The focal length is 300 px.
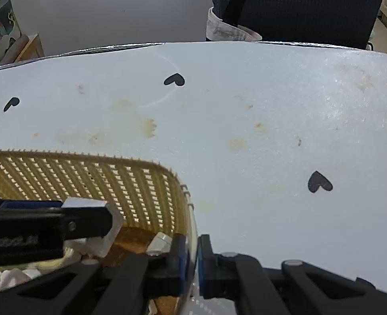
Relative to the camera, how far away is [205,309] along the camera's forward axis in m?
0.199

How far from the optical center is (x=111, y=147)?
1.065ft

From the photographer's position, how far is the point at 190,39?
1059mm

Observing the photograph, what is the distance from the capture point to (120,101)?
370mm

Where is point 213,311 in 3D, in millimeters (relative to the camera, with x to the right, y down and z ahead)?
(15, 113, 197)

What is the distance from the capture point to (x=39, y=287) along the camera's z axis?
6.3 cm

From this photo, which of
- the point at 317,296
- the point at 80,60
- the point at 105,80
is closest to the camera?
the point at 317,296

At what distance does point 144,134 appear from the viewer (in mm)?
333

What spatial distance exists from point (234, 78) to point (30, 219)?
1.079 ft

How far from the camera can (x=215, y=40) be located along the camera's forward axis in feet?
1.983

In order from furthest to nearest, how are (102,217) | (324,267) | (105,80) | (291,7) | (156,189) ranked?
(291,7), (105,80), (324,267), (156,189), (102,217)

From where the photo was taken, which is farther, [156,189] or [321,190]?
[321,190]

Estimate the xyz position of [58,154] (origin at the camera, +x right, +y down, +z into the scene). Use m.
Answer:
(-0.096, -0.003, 0.195)

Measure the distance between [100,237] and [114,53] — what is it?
37.1cm

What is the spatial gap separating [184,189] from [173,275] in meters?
0.080

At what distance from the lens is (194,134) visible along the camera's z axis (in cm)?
32.8

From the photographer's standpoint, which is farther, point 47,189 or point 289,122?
point 289,122

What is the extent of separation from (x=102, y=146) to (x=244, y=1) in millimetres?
409

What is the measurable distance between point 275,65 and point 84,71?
0.928 ft

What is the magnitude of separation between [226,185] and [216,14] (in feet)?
1.426

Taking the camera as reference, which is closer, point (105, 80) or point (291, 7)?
point (105, 80)

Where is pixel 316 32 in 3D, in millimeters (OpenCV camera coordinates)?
(261, -269, 555)

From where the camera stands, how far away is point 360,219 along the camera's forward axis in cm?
25.1
